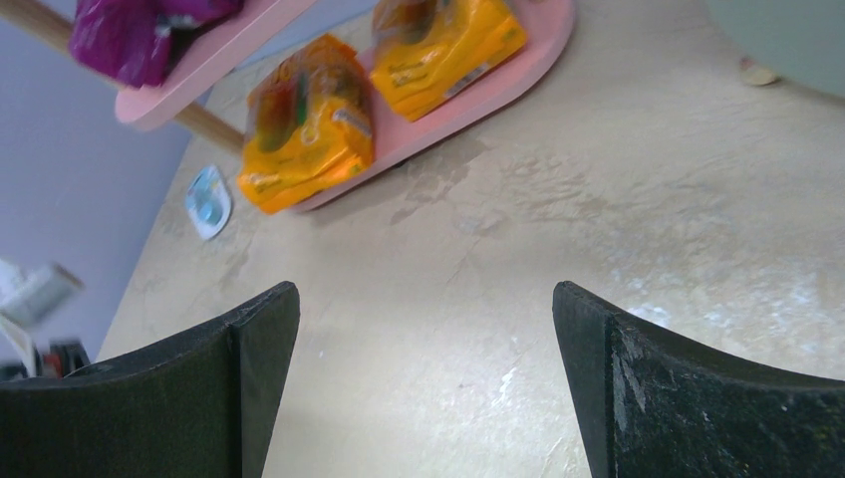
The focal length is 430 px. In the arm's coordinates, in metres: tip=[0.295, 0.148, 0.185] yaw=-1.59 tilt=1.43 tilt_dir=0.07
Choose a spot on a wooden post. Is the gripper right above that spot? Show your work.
Wooden post: at (36, 22)
Going straight down, the gripper lands at: (577, 378)
Offset right in the picture ≈ -0.302 m
Offset up in the picture ≈ 0.265 m
Picture right, in the arm's axes = (cos(yaw), sin(yaw)) = (cos(-1.59), sin(-1.59)) = (-0.019, -1.000)
Picture up, in the arm's axes = (-sin(yaw), cos(yaw)) = (1.000, -0.019)
Move = offset right * picture right + offset up * picture up = -0.302 * (-0.019, -1.000) + 0.265 * (1.000, -0.019) = (0.271, 0.297) m
Target = tip + move = (0.295, 0.148) + (0.271, 0.297) = (0.566, 0.445) m
Distance to move = sqrt(0.271^2 + 0.297^2) = 0.402 m
Lined up (within 0.02 m)? 0.402 >= 0.02, so no
